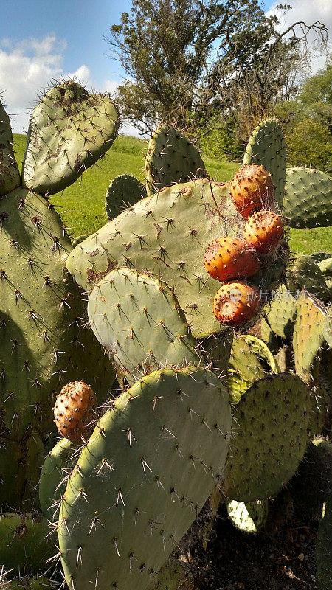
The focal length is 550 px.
true width of the ripe red prickly pear fruit at pixel (75, 410):
50 millimeters
